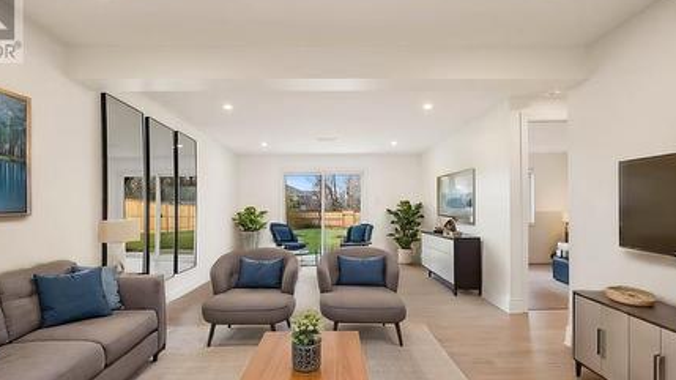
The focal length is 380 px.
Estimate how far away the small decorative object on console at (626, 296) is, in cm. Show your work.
Endpoints: (603, 292), (656, 300)
True size ≈ 36.9 cm
Size in pixels = √((656 − 603)² + (300 − 292)²) = 54 px
Depth = focal length × true size / size in pixels = 380 × 36.9 / 54 = 259.7 cm
